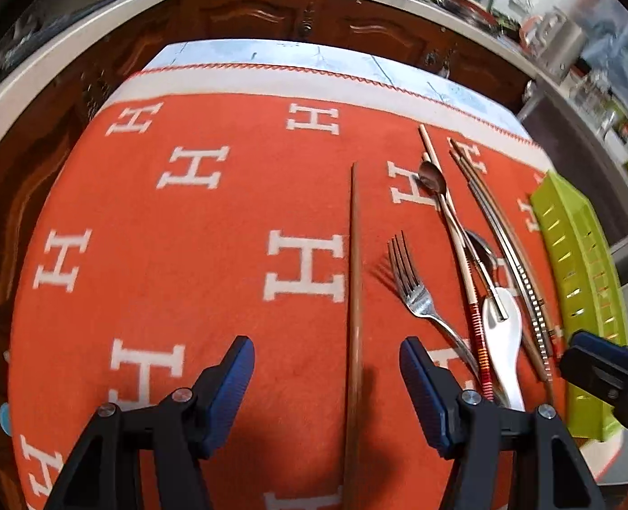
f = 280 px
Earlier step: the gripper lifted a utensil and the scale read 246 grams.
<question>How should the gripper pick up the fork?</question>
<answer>Grip it by the handle, not the tines.</answer>
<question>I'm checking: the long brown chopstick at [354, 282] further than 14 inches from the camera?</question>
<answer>No.</answer>
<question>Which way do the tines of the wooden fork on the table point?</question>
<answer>The fork is metal; its tines point away from the camera.</answer>
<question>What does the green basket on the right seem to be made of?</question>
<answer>It seems to be made of plastic.</answer>
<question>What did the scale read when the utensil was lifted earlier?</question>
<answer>246 grams</answer>
